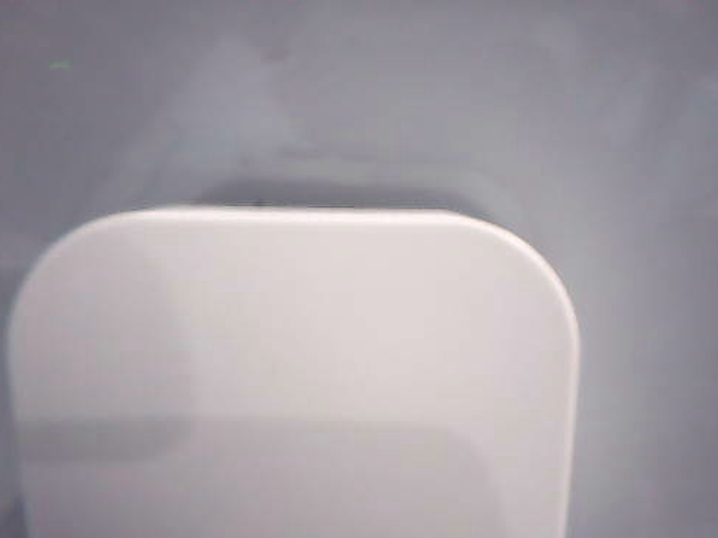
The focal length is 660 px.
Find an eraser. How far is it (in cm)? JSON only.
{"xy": [299, 467], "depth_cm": 8.0}
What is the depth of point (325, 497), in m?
0.081
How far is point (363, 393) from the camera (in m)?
0.080
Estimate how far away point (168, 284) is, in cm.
7.7
